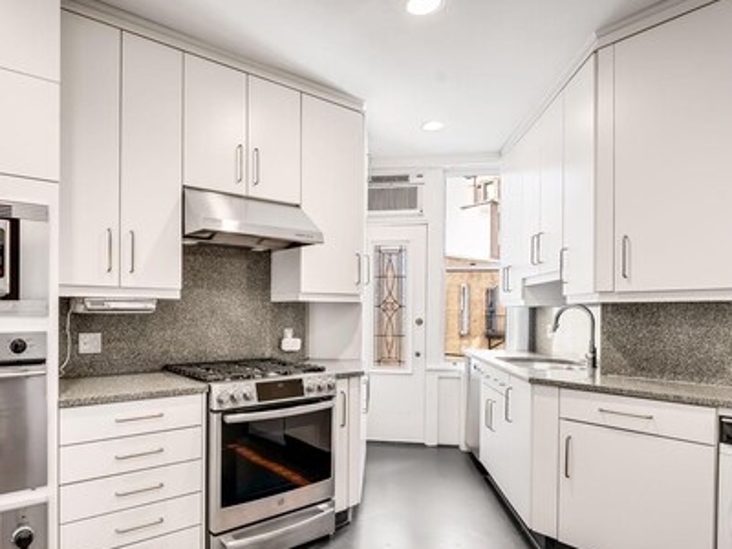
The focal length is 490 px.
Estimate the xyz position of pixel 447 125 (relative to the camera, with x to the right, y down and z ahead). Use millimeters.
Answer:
(587, -1156, 4180)

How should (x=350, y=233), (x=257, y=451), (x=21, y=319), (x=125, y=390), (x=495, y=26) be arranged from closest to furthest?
(x=21, y=319), (x=125, y=390), (x=257, y=451), (x=495, y=26), (x=350, y=233)

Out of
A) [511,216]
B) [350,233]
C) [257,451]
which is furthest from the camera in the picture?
[511,216]

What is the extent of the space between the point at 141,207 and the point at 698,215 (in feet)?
8.73

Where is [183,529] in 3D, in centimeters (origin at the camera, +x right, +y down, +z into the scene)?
(-87, 122, 212)

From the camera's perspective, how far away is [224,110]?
274 centimetres

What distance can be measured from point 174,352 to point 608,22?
115 inches

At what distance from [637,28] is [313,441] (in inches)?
107

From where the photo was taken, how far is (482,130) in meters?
4.34

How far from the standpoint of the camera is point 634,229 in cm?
284

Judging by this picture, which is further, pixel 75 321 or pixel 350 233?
pixel 350 233

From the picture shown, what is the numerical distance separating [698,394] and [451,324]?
4.27 m

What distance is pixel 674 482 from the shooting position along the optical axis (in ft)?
7.67

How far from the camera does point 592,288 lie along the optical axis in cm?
297

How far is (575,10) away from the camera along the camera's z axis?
275cm

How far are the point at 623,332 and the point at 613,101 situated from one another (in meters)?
1.27

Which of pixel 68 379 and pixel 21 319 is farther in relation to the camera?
pixel 68 379

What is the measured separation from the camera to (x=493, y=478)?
3.65 metres

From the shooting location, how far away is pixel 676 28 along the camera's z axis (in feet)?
9.05

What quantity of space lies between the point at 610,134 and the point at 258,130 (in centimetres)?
190

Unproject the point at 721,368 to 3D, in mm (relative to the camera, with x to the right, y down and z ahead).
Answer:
(1729, 492, 2788)

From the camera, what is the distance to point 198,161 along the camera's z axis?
2.61 metres

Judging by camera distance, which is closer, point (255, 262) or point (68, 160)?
point (68, 160)
